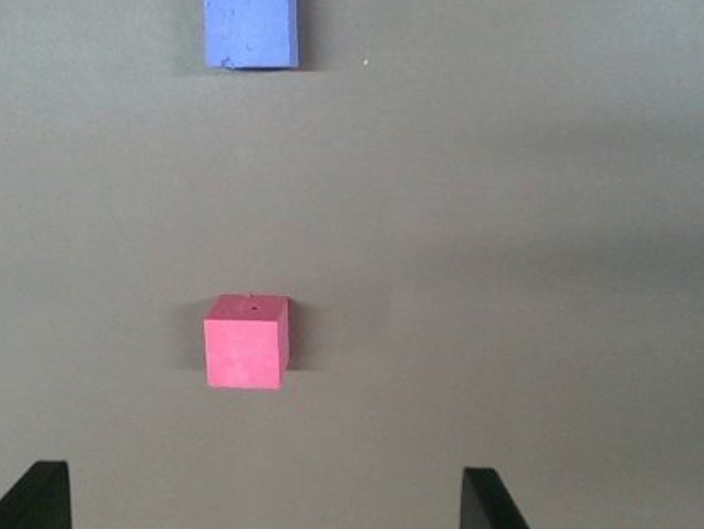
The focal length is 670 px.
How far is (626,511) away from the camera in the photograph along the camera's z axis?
0.622 metres

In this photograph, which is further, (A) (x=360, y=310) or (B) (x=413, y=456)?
(B) (x=413, y=456)

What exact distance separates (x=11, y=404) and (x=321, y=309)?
12.39 inches

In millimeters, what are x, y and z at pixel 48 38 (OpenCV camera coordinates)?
(-247, -184, 519)

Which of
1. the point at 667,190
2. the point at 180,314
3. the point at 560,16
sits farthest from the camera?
the point at 180,314

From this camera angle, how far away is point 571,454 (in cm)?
60.8

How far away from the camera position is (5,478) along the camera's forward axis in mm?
634

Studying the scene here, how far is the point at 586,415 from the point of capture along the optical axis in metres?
0.597

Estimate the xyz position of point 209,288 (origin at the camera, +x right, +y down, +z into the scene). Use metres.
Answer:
(-0.125, 0.021, 0.575)

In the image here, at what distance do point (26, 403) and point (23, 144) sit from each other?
0.245 metres

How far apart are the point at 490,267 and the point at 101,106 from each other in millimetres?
349

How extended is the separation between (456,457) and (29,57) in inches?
19.91

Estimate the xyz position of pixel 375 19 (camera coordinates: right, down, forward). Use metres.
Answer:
(0.018, -0.189, 0.511)

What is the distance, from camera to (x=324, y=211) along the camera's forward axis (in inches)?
21.77

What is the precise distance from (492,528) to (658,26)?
48.9 cm

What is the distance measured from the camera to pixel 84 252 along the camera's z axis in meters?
0.568

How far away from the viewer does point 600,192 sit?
1.783 feet

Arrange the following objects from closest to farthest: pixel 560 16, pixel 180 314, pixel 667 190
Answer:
pixel 560 16 → pixel 667 190 → pixel 180 314

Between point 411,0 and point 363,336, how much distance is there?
0.910 feet

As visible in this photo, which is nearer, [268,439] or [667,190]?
[667,190]

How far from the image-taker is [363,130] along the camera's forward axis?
0.534m

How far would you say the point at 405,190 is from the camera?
1.794 ft

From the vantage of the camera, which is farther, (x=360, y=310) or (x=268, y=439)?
(x=268, y=439)
